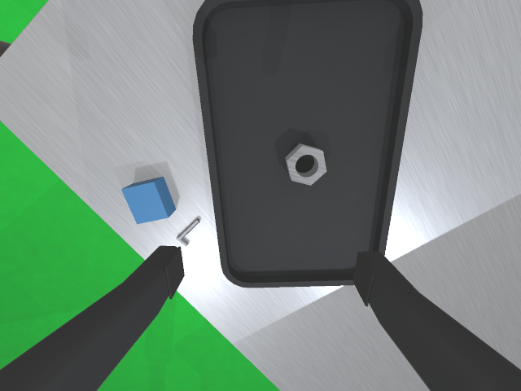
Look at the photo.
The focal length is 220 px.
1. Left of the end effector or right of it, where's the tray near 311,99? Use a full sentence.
Measured against the claw, the tray near 311,99 lies right.
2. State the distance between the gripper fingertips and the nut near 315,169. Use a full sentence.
The straight-line distance between the gripper tips and the nut near 315,169 is 12.4 centimeters.
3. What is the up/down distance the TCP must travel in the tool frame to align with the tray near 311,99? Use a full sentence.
In the tool frame, the up-or-down offset from the tool line to the tray near 311,99 is 7.7 centimeters up.
